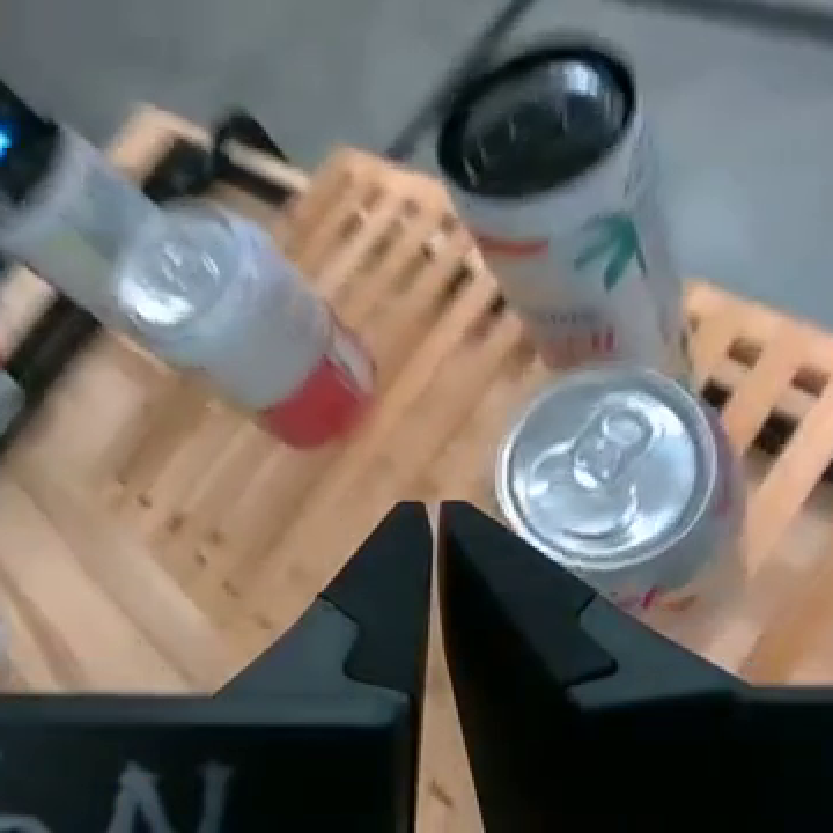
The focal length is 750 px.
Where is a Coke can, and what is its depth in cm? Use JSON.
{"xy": [220, 304], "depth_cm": 27.3}
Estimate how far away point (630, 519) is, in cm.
17.7
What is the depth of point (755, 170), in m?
1.43
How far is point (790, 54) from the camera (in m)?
1.50
